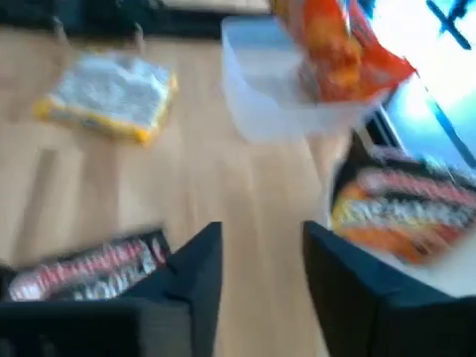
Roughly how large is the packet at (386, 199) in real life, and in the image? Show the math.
Actual span ≈ 12.6 cm
Edges: (333, 183), (474, 226)
Span in pixels = √((474 − 333)² + (226 − 183)²) = 147 px
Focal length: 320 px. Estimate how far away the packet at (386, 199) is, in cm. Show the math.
Depth = focal length × actual span / span in pixels = 320 × 12.6 / 147 = 27.4 cm
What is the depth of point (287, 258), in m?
0.316
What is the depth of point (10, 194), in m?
0.308
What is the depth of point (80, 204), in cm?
31.4
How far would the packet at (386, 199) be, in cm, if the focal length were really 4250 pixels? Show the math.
Depth = focal length × actual span / span in pixels = 4250 × 12.6 / 147 = 364.3 cm
